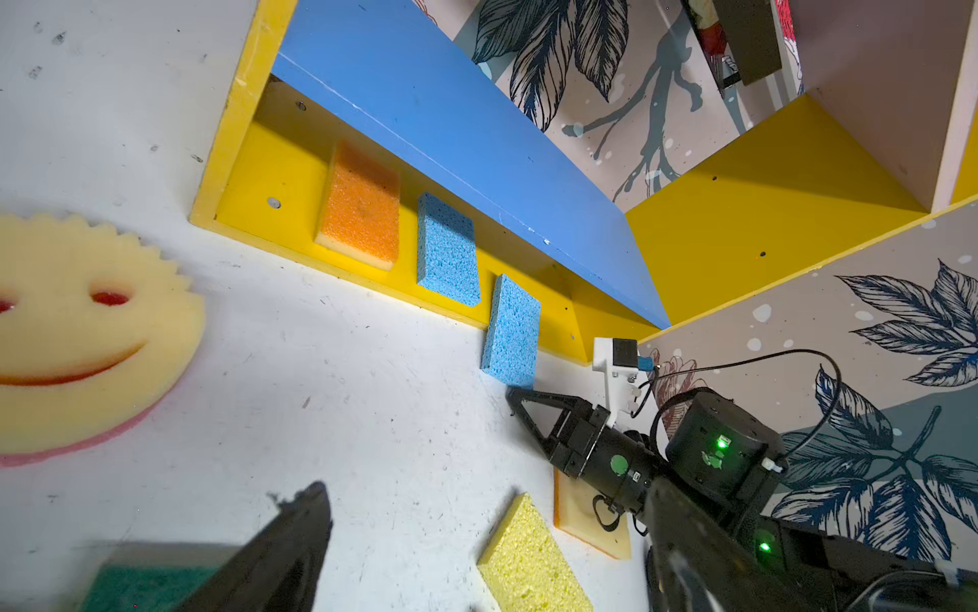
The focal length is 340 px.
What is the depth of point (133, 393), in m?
0.16
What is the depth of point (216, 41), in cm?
32.1
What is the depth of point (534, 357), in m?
0.43
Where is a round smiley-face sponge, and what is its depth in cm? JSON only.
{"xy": [79, 339], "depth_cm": 15.3}
